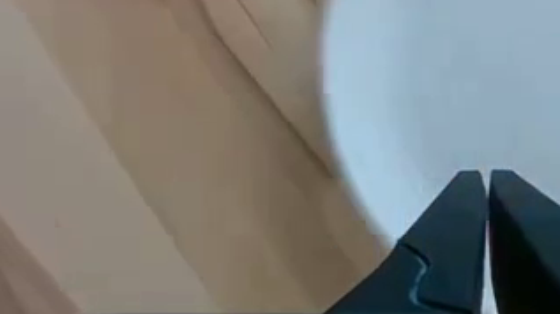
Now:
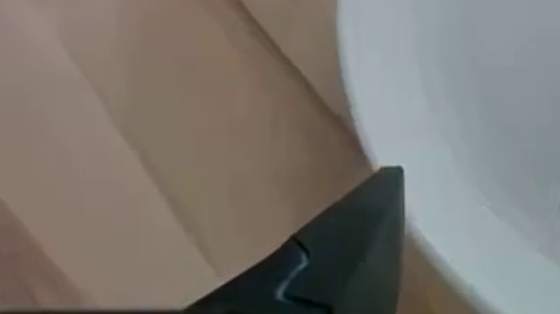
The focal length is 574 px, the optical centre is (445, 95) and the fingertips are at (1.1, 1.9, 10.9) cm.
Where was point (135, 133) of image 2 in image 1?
[120, 144]
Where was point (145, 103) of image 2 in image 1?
[131, 118]
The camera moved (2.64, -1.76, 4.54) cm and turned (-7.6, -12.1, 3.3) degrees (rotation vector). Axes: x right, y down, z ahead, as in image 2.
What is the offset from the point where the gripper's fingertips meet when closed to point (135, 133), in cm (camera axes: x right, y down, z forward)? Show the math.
Match in image 1: (120, 144)
Lens distortion: small
Corrected for the turn = (120, 144) rotated by (7.6, 12.1, -3.3) degrees = (267, 80)
Shift in x = 267 − 135 = 132 px
Pixels from centre = 267 − 445 = -178 px
Depth = (focal length × move right − pixels from centre × move ahead) / shift = (574 × 2.64 − (-178) × 4.54) / 132 = (1515.36 − (-808.12)) / 132 = 2323.48 / 132 = 17.6 cm
Right of the camera = (x − centre x) × depth / focal length = (135 − 445) × 17.6 / 574 = -9.5 cm
Down from the camera = (y − centre y) × depth / focal length = (133 − 95) × 17.6 / 574 = 1.2 cm
From the fingertips = (right, down, depth) − fingertips = (-9.5, 1.2, 17.6) − (1.1, 1.9, 10.9) = (-10.6, -0.7, 6.7) cm
Between the fingers? no
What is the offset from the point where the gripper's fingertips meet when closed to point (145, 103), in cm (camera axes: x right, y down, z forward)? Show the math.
Match in image 1: (131, 118)
Lens distortion: small
Corrected for the turn = (131, 118) rotated by (7.6, 12.1, -3.3) degrees = (273, 56)
Shift in x = 273 − 145 = 128 px
Pixels from centre = 273 − 445 = -172 px
Depth = (focal length × move right − pixels from centre × move ahead) / shift = (574 × 2.64 − (-172) × 4.54) / 128 = (1515.36 − (-780.88)) / 128 = 2296.24 / 128 = 17.9 cm
Right of the camera = (x − centre x) × depth / focal length = (145 − 445) × 17.9 / 574 = -9.4 cm
Down from the camera = (y − centre y) × depth / focal length = (103 − 95) × 17.9 / 574 = 0.2 cm
From the fingertips = (right, down, depth) − fingertips = (-9.4, 0.2, 17.9) − (1.1, 1.9, 10.9) = (-10.5, -1.7, 7.0) cm
Between the fingers? no
